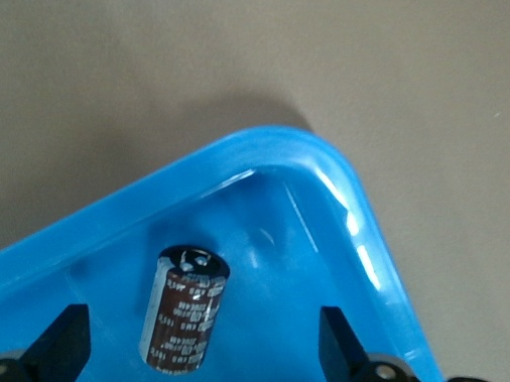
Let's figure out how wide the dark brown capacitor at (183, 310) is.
Approximately 2.8cm.
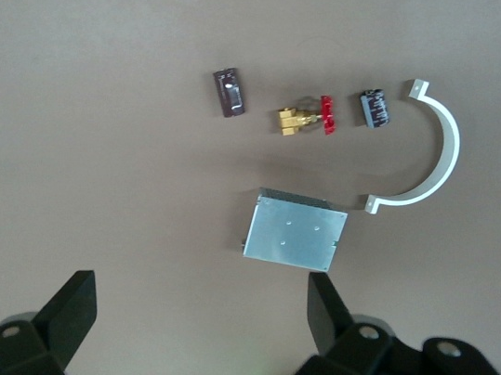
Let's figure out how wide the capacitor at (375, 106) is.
Approximately 2.9cm.
